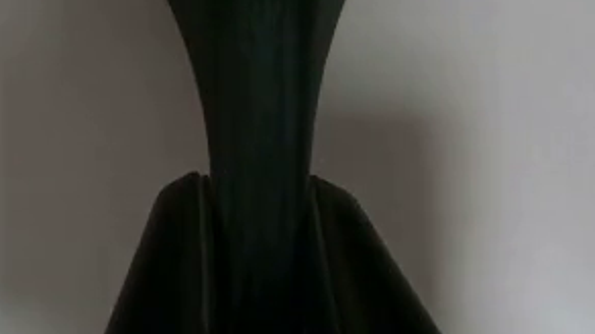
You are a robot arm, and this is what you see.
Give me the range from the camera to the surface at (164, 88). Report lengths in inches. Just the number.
6.7
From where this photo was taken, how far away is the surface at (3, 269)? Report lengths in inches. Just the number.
6.7
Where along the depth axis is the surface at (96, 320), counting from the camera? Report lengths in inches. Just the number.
6.8
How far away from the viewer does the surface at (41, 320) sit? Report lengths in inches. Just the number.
6.7
